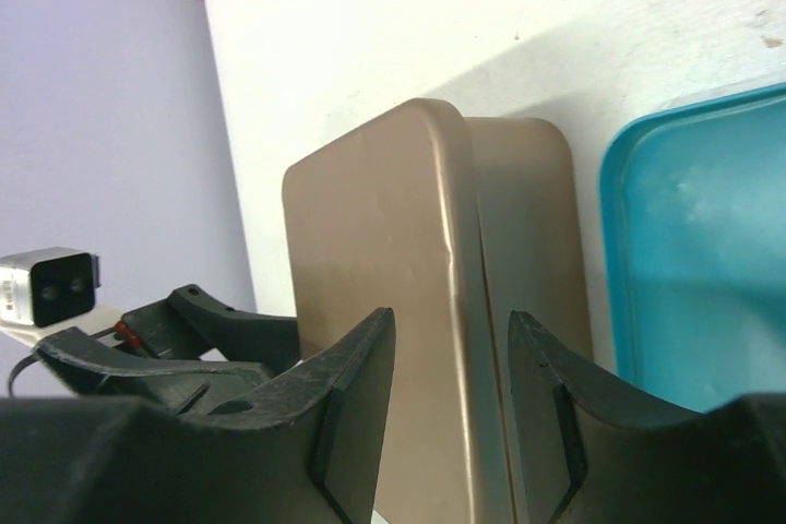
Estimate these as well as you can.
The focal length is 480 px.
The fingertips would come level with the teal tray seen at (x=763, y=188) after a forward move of 22 millimetres.
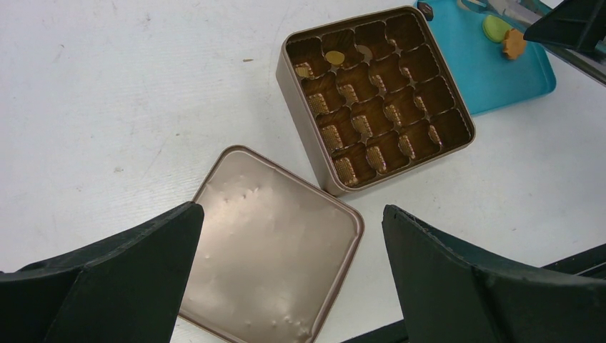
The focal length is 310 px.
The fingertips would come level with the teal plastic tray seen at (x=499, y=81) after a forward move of 307 millimetres.
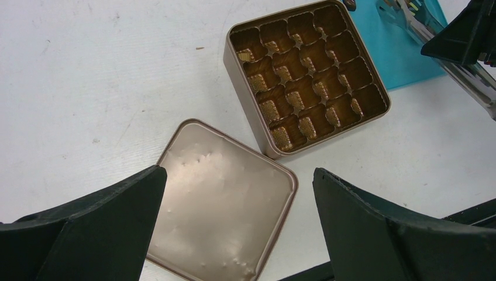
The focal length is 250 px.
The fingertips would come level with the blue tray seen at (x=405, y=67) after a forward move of 292 millimetres.
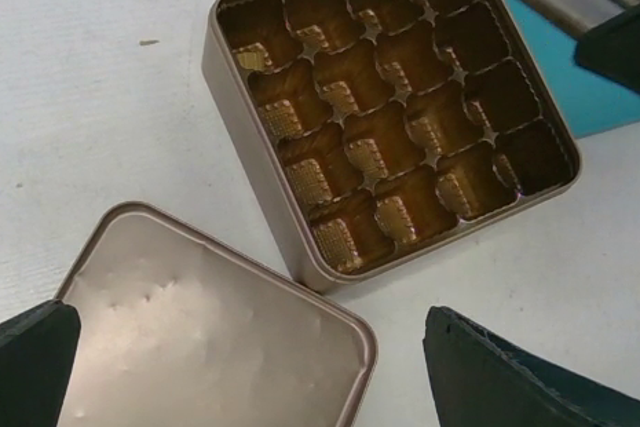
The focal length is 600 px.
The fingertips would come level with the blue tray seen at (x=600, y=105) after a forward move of 282 millimetres.
